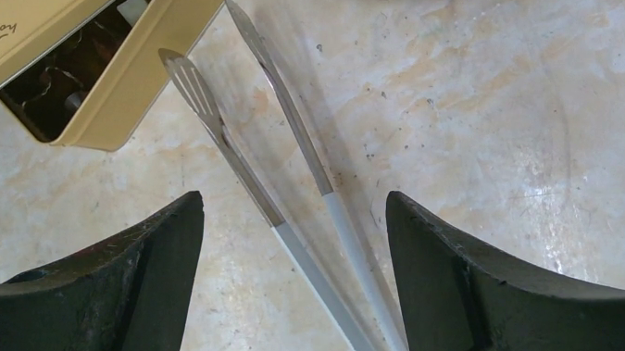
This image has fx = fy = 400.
> Tell me how much farther the gripper must advance to line up with the gold tin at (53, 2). No need to be exact.
Approximately 13 centimeters.
> how far left-right is the gold tin relative to the hand
No need to be exact.
Left by 14 centimeters.
